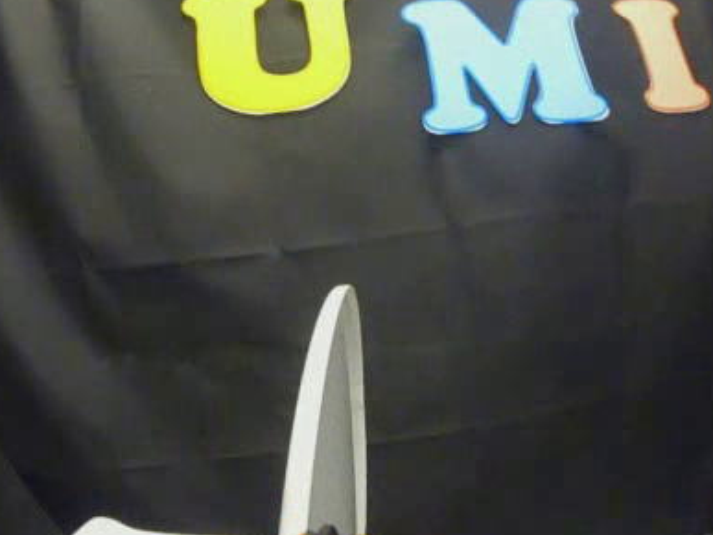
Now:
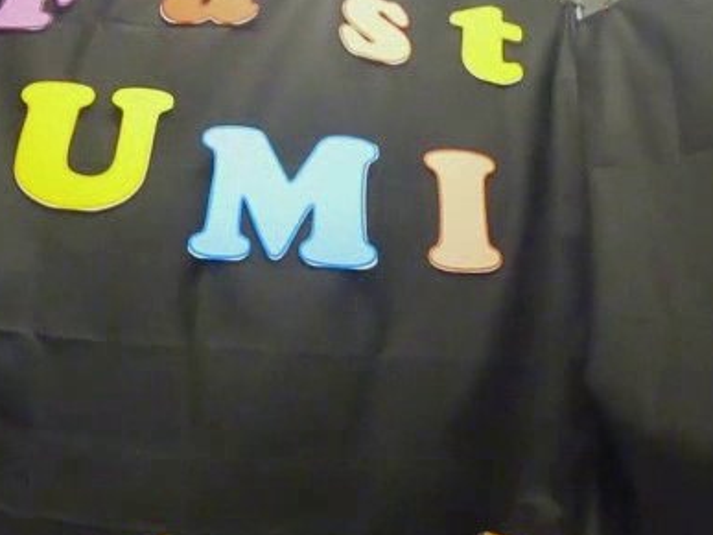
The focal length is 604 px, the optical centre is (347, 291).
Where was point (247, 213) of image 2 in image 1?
[473, 81]
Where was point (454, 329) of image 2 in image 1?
[684, 169]
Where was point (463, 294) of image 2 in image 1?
[684, 133]
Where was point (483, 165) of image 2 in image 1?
[667, 9]
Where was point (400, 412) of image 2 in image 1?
[658, 262]
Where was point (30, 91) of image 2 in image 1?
[191, 3]
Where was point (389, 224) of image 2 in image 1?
[606, 73]
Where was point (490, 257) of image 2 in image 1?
[699, 95]
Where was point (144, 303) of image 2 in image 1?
[390, 192]
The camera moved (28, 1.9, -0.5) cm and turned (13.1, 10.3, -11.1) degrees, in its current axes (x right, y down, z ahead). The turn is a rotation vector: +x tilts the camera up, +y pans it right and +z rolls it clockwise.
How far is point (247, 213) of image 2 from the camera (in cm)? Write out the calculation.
In image 1: (473, 81)
Lens distortion: too large to triangulate
Estimated depth ≈ 113.6 cm
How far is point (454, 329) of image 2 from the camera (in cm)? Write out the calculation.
In image 1: (684, 169)
Lens distortion: too large to triangulate
Estimated depth ≈ 118.5 cm
